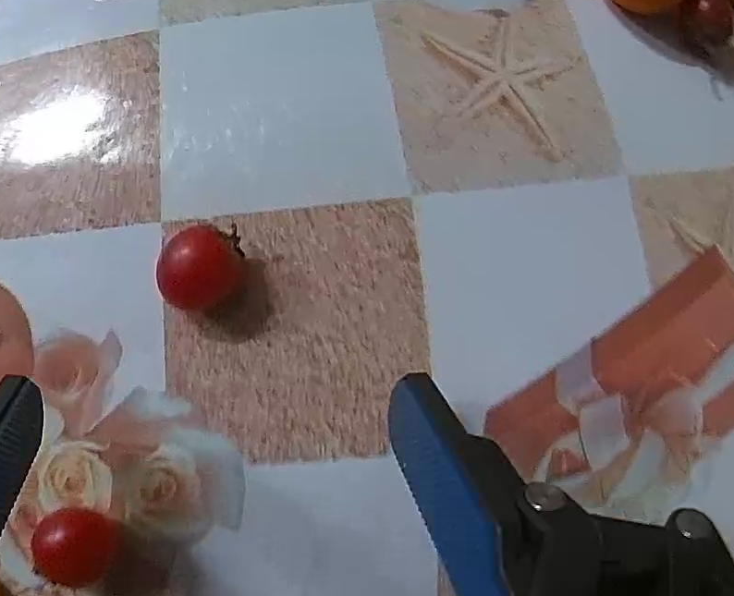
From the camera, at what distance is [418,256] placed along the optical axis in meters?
0.14

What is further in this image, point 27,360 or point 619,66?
point 619,66

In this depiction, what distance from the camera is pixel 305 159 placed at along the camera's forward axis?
0.483 feet

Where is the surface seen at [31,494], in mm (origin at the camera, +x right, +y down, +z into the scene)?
(-86, 56, 128)

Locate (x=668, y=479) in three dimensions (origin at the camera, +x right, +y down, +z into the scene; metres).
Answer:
(0.088, 0.051, 0.139)

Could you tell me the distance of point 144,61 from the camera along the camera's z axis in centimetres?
14.9

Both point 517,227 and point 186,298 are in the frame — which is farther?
point 517,227

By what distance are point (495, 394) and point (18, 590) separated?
0.14m

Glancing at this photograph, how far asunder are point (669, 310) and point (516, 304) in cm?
4.9

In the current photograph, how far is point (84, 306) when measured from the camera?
0.14 meters

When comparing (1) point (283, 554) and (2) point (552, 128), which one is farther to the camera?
(2) point (552, 128)

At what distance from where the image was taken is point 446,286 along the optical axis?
14.4cm

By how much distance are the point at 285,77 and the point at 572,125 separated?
0.09 metres

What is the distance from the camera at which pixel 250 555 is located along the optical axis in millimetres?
130

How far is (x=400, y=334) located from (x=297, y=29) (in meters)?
0.09

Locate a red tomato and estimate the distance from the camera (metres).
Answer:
(197, 267), 0.125 metres

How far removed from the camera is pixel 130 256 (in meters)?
0.14

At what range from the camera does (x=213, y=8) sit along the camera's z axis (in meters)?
0.15
